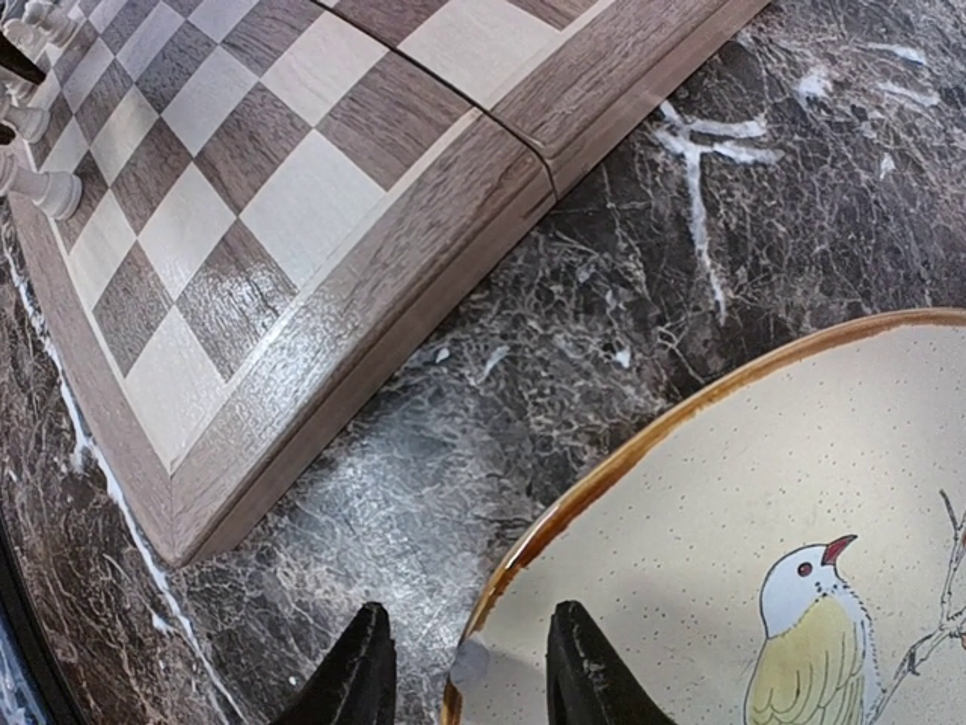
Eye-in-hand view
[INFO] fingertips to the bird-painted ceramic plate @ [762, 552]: 65 millimetres.
